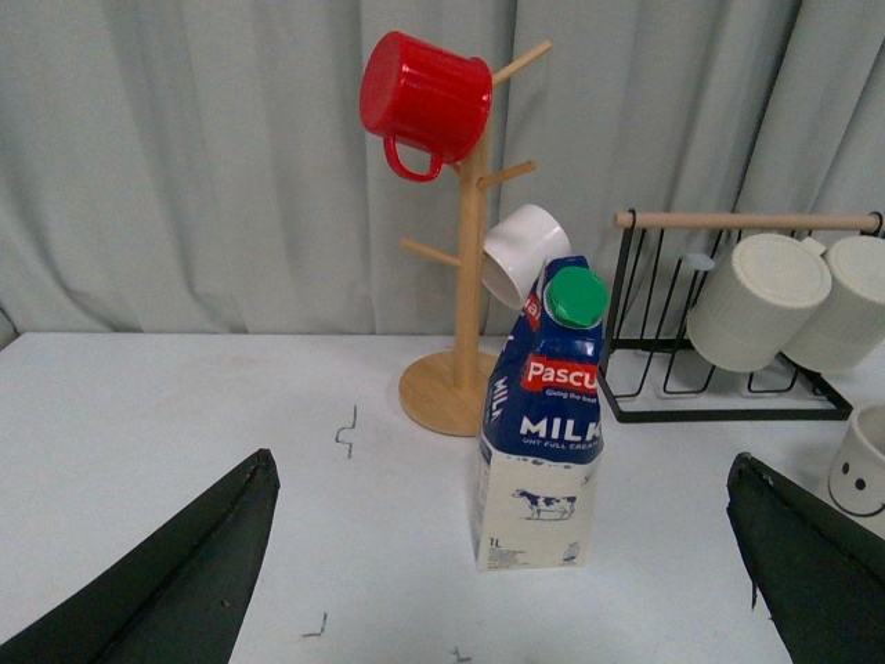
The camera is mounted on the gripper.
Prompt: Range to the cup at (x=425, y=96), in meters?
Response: The cup at (x=425, y=96) has a depth from the camera of 0.352 meters.

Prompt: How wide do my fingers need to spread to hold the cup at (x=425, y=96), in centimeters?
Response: The real-world width of the cup at (x=425, y=96) is close to 8.9 centimeters.

